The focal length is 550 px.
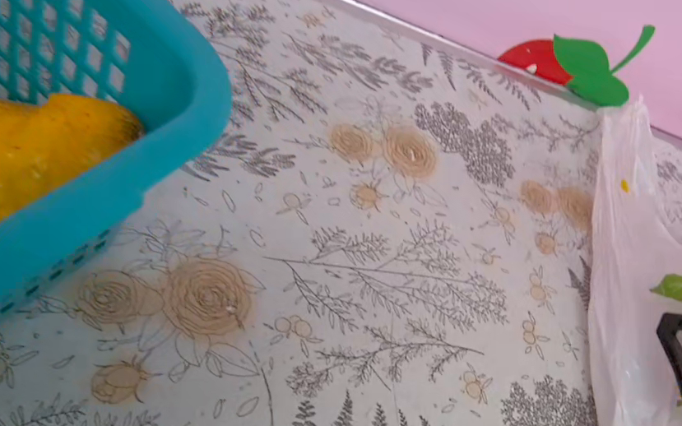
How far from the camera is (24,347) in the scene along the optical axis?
0.268 metres

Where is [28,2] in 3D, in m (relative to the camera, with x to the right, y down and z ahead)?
(-0.116, -0.072, 0.276)

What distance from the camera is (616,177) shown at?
0.454 m

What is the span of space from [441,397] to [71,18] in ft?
0.750

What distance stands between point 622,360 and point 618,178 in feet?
0.564

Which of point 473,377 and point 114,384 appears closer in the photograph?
point 114,384

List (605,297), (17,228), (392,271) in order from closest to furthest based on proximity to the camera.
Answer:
(17,228)
(392,271)
(605,297)

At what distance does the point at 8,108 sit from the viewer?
25.2cm

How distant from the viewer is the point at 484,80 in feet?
1.551

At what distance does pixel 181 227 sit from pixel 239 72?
114 mm

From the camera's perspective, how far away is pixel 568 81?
53.5 centimetres

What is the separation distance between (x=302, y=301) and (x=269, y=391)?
5.3cm

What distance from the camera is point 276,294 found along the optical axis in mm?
314

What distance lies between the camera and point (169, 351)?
28.2cm

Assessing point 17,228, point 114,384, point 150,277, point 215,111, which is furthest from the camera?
point 150,277

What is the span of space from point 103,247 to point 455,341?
187 millimetres

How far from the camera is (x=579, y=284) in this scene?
386mm

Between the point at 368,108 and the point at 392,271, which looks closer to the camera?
the point at 392,271

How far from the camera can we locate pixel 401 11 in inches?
19.65

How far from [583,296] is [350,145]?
193mm

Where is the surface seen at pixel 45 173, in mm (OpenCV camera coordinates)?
(-103, -9, 242)

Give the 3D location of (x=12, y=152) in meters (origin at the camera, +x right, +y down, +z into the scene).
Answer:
(-0.112, -0.016, 0.239)

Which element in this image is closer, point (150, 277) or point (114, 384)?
point (114, 384)
